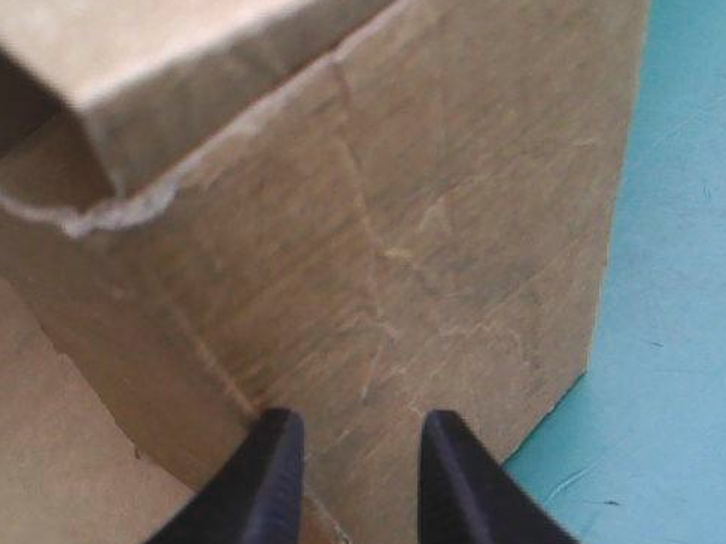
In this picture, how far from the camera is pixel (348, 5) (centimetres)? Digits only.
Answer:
9
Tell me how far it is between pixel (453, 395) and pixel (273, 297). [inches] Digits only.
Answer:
3
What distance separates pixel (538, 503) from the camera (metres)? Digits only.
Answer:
0.23
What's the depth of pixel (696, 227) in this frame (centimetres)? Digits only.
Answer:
26
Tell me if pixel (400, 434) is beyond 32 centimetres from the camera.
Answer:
no
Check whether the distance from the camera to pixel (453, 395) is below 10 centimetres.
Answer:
no
